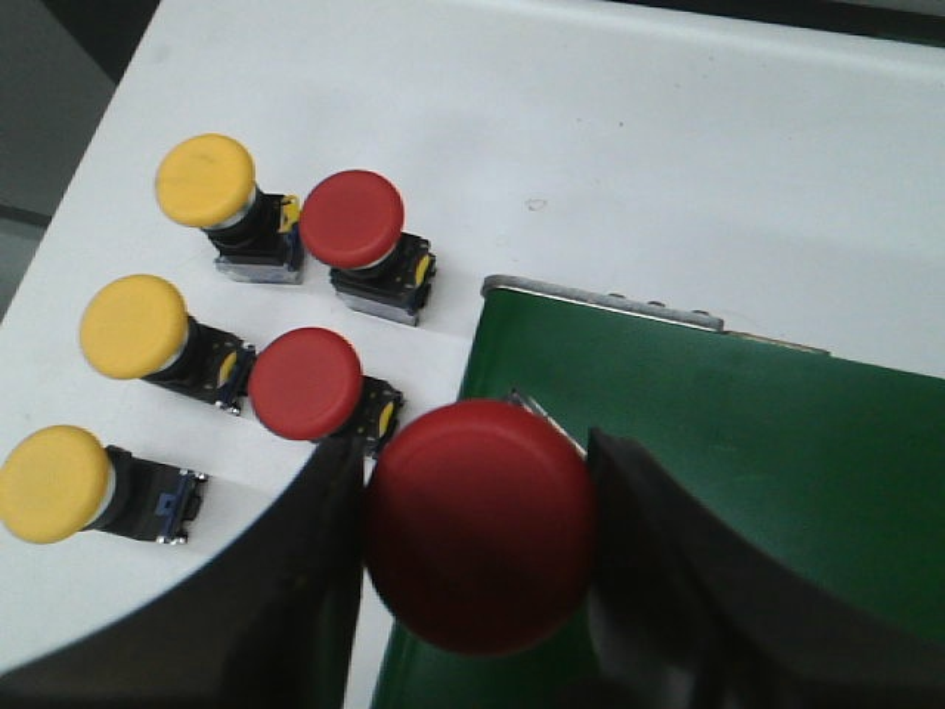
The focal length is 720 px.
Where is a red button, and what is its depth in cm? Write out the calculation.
Position in the image: (306, 380)
Edge pixels: (265, 425), (346, 343)
Size in the image = sqrt((346 - 265)^2 + (425 - 343)^2) = 115 px
True size: about 3.7 cm
Depth = focal length * true size / size in the image = 720 * 3.7 / 115 = 23.2 cm
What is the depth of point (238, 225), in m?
0.28
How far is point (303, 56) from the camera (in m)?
0.38
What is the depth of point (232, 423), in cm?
31.4
